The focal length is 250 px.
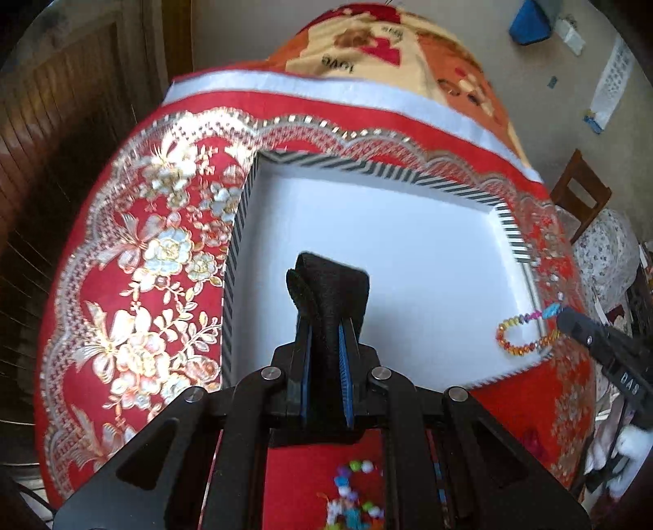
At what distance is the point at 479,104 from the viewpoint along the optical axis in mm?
339

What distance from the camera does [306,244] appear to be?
229 mm

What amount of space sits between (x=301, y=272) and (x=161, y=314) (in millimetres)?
136

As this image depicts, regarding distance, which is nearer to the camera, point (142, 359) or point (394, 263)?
point (142, 359)

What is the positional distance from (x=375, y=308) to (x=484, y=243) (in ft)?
0.63

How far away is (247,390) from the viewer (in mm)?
69

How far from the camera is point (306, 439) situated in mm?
100

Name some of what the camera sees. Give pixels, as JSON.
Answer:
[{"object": "black band", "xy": [331, 285]}]

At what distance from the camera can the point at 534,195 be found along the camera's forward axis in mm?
353

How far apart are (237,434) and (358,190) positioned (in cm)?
26.3

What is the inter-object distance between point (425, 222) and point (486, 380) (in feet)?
0.62

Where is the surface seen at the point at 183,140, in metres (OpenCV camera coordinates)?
(-0.173, -0.157, 0.248)

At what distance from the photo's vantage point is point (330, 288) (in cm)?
12.5

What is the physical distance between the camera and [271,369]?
0.08 m

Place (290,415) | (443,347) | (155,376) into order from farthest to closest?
(443,347)
(155,376)
(290,415)

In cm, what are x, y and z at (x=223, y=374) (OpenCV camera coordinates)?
(-6.1, 6.5, 13.6)

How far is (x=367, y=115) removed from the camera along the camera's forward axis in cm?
28.5

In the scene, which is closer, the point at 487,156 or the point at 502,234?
the point at 502,234
